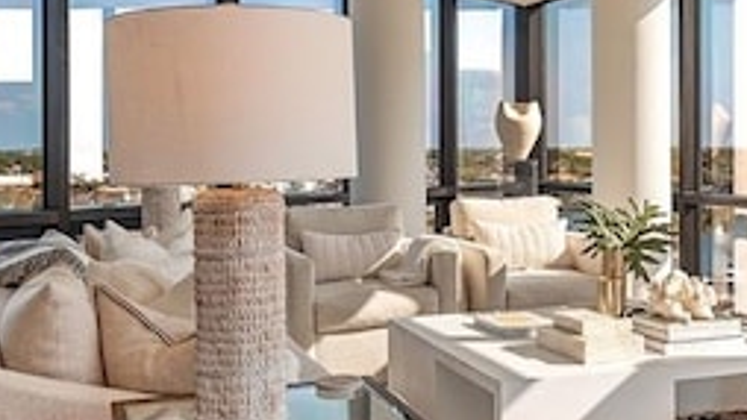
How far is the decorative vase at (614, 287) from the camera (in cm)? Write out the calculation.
Edges: (614, 249), (614, 317)
Actual size ≈ 24.0 cm
Size in pixels = 317 - 249 = 68 px
Focal length ≈ 1010 px
Depth = focal length * actual size / size in pixels = 1010 * 24.0 / 68 = 356.5 cm
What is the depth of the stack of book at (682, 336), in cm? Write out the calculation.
Edges: (634, 331), (746, 333)
Actual size ≈ 37.4 cm
Size in pixels = sqrt((746 - 634)^2 + (333 - 331)^2) = 112 px
Depth = focal length * actual size / size in pixels = 1010 * 37.4 / 112 = 337.3 cm
